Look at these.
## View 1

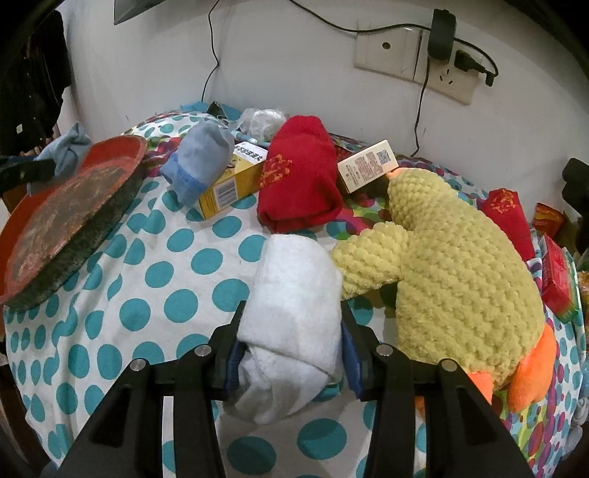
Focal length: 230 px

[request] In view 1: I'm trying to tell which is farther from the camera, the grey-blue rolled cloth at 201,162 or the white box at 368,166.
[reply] The white box, by depth.
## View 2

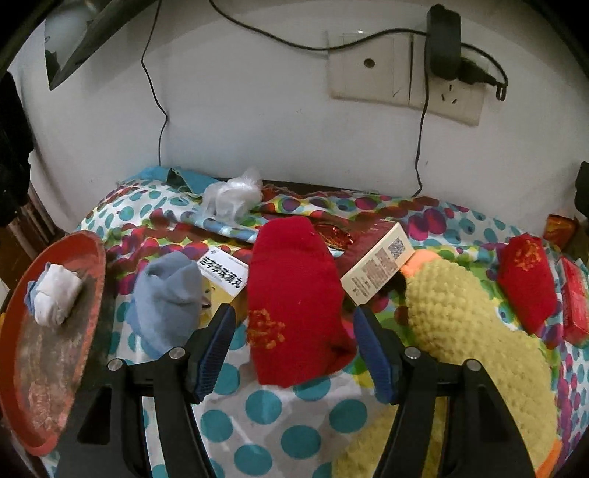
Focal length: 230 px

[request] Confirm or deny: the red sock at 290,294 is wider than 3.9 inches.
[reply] no
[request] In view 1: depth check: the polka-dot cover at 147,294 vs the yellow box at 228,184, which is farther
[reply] I think the yellow box.
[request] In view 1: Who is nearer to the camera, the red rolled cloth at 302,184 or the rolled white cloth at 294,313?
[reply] The nearer one is the rolled white cloth.
